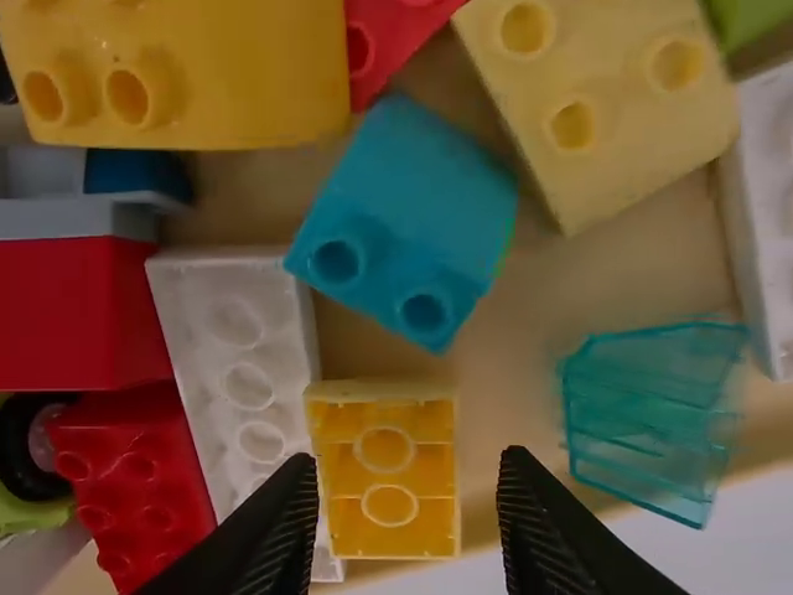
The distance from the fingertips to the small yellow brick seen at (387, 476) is 2 centimetres.
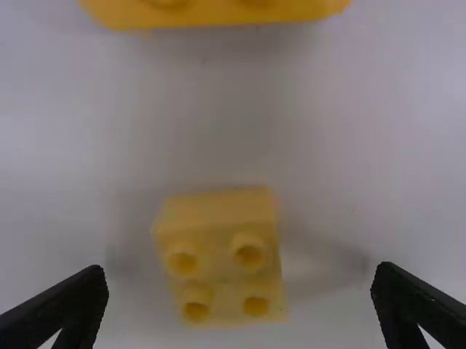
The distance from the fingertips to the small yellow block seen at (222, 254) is 3 centimetres.
